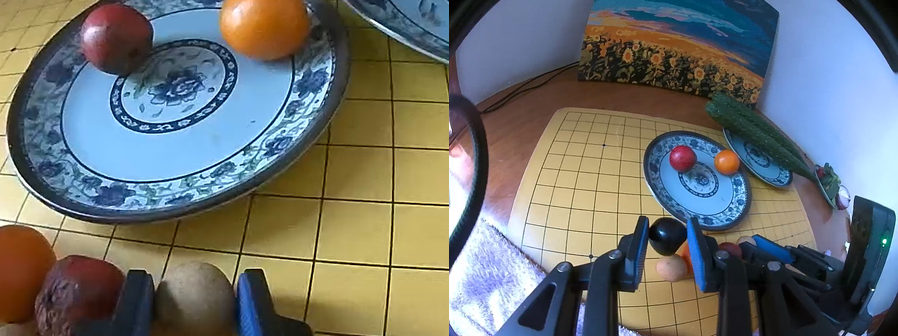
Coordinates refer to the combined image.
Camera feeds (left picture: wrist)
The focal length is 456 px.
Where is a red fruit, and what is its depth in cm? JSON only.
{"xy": [118, 38], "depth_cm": 18.8}
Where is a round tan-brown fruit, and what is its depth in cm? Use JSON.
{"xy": [195, 304], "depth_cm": 11.7}
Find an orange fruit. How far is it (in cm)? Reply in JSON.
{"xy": [264, 18], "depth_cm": 16.8}
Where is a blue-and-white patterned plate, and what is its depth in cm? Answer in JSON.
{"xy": [64, 173], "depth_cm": 17.6}
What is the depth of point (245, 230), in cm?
14.9
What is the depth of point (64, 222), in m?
0.171
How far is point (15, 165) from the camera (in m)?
0.174
